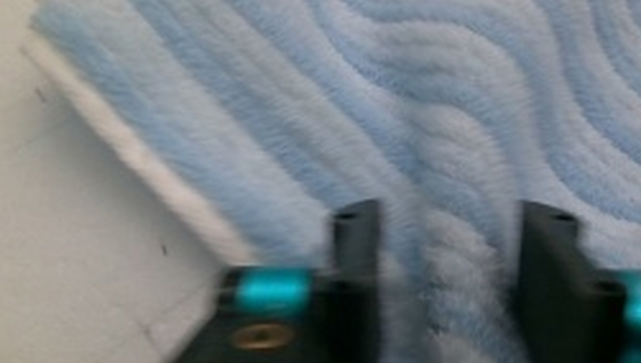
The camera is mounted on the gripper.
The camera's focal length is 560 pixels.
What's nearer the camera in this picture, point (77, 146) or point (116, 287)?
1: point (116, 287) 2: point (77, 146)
1
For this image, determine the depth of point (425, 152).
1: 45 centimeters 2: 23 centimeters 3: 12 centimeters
3
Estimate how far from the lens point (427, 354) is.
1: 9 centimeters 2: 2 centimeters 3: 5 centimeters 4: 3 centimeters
1
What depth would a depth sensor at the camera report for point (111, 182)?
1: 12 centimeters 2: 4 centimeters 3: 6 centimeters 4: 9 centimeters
1
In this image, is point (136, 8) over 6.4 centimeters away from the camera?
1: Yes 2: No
1
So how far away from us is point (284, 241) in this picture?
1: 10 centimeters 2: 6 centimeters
1
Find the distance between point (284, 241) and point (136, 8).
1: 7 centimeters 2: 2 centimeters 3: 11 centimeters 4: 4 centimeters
1
